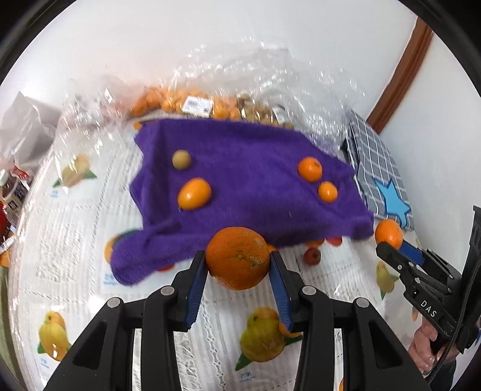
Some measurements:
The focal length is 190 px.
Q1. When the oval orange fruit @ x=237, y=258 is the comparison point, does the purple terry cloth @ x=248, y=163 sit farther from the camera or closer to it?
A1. farther

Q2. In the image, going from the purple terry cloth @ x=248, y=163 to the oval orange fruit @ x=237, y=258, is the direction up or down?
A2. down

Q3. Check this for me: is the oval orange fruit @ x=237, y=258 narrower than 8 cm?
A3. yes

